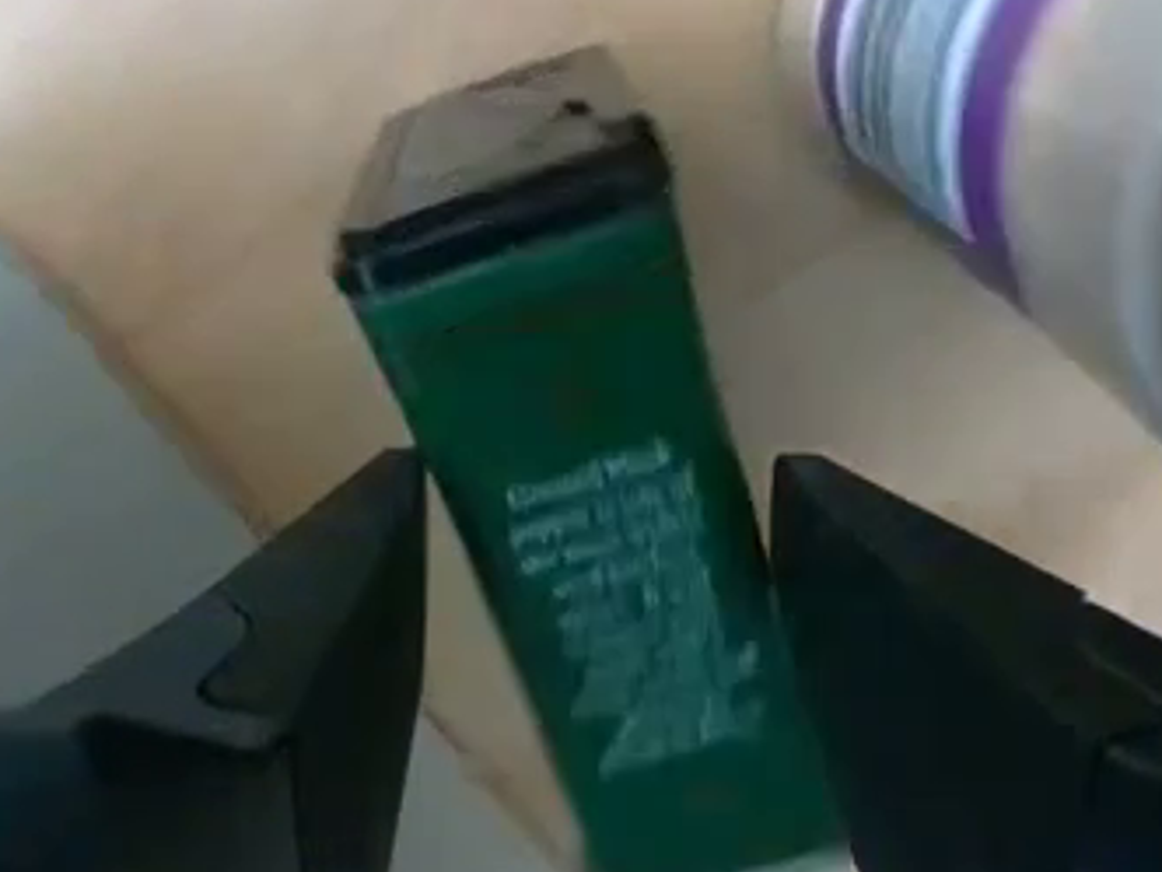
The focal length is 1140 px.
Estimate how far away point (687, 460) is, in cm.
10.0
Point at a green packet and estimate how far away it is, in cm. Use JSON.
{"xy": [509, 250], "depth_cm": 9.4}
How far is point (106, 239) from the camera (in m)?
0.158
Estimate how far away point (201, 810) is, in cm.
4.5
